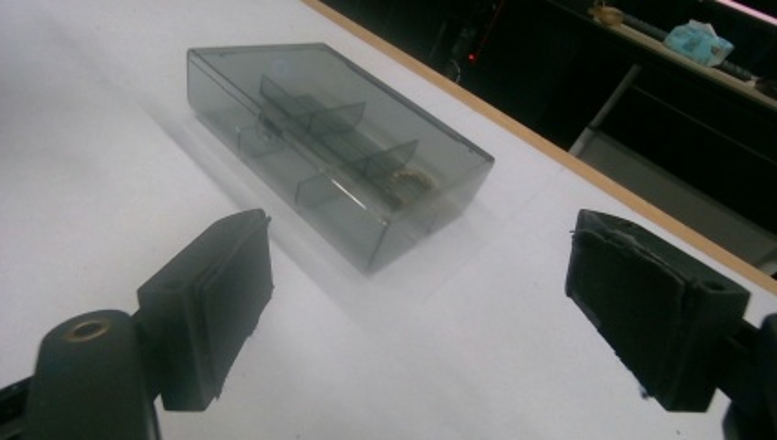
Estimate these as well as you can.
The estimated depth of the box at [372, 169] from the camera is 28.4 cm.
The estimate for the length of the box at [372, 169] is 19.9 cm.
